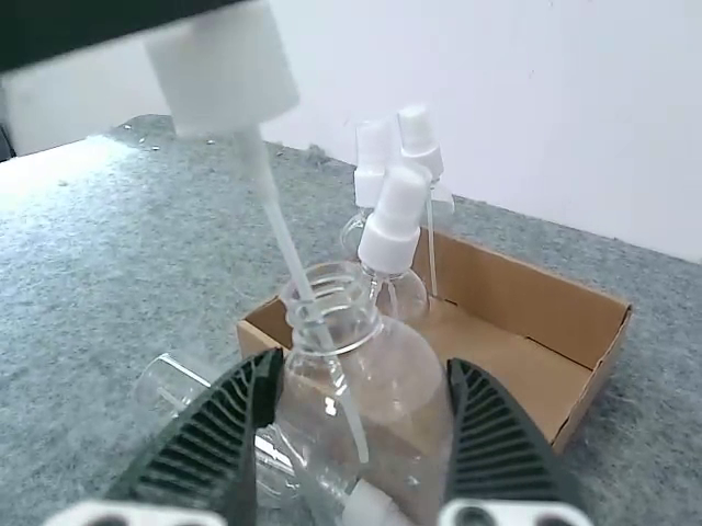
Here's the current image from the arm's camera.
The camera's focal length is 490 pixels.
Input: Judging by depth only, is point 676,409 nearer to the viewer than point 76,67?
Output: Yes
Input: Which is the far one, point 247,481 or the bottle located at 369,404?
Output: The bottle located at 369,404
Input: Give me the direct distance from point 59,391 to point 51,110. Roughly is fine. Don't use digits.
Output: Eighty-one centimetres
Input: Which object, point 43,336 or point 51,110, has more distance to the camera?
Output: Point 51,110
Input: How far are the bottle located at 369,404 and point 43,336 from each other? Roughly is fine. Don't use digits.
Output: Twenty-nine centimetres
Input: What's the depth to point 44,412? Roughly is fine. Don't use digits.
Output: Twenty-seven centimetres
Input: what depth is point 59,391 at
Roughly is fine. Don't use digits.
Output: Twenty-nine centimetres
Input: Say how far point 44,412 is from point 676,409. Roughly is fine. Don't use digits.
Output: Thirty-five centimetres
